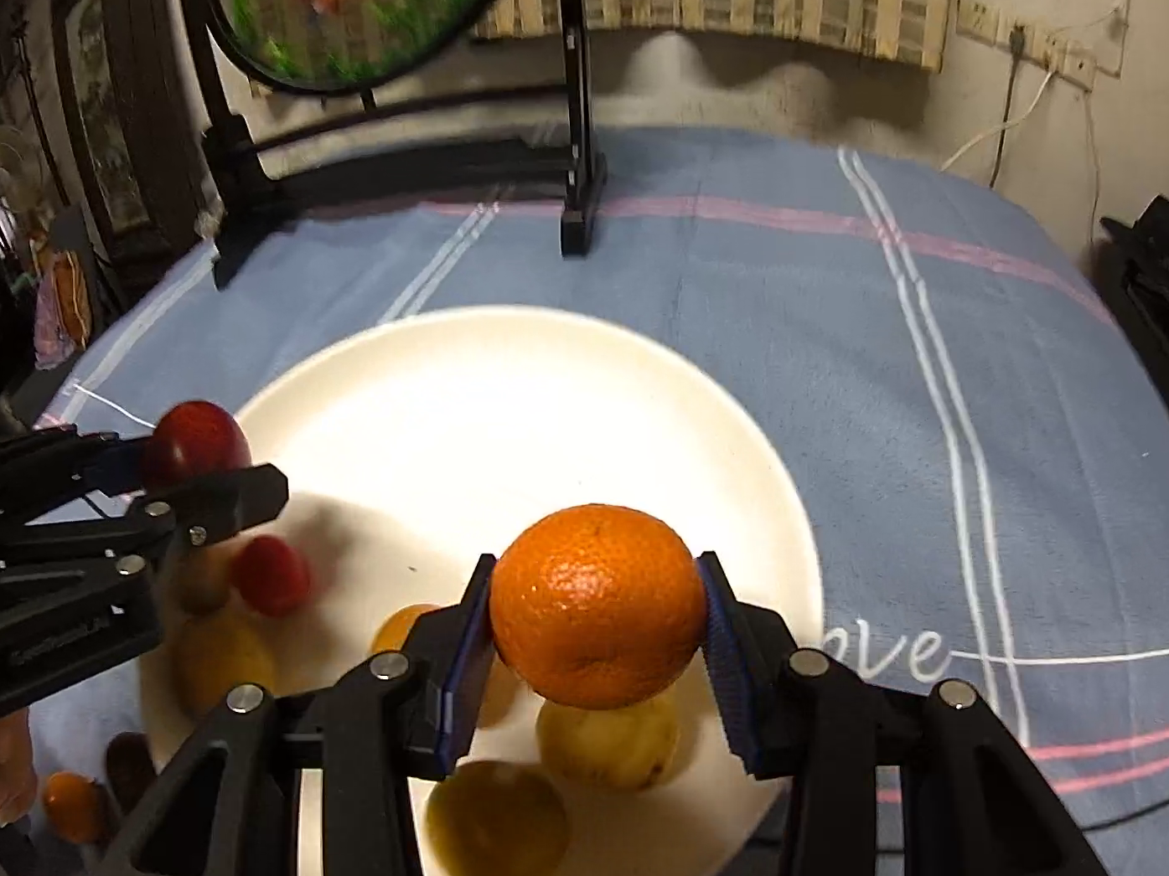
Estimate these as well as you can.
- the bigger orange at [597, 605], width
Reply in plain English.
- roughly 4.2 cm
- Do you think the white plate or the bigger orange at [597, 605] is closer to the camera? Reply in plain English.
- The closer one is the bigger orange.
- What distance is there between the black stand at [261, 204] and the bigger orange at [597, 605]? Reply in plain English.
- Estimated: 51.1 cm.
